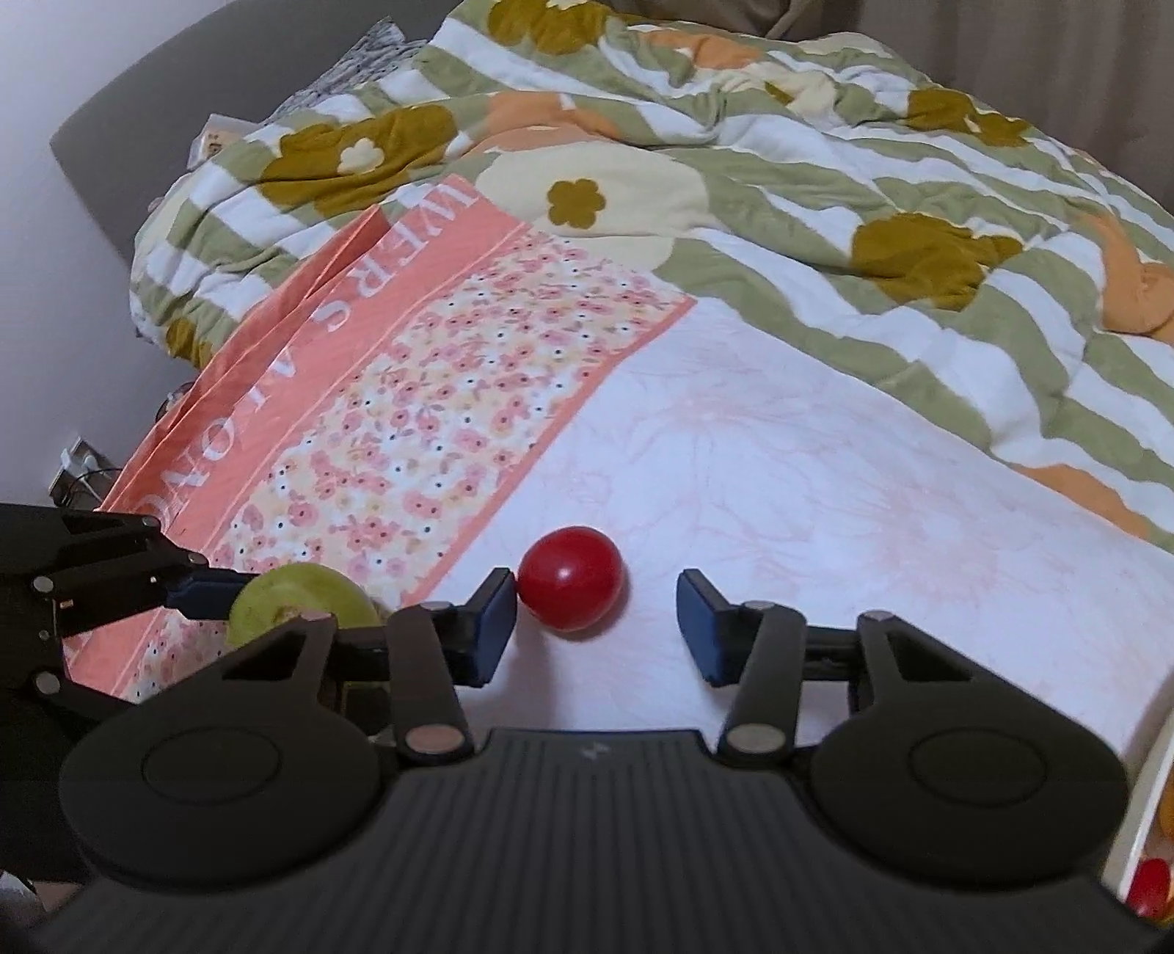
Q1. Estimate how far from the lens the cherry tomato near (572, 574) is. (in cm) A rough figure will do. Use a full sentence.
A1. From the viewpoint of this photo, the cherry tomato near (572, 574) is 14 centimetres away.

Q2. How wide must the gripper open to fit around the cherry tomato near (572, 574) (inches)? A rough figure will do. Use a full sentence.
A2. The cherry tomato near (572, 574) is approximately 1 inch in width.

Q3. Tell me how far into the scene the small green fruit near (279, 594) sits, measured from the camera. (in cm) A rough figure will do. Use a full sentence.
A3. In this image, the depth of the small green fruit near (279, 594) is roughly 14 centimetres.

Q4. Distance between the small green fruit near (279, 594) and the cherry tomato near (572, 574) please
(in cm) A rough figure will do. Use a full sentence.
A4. A straight line from the small green fruit near (279, 594) to the cherry tomato near (572, 574) would be 9 centimetres long.

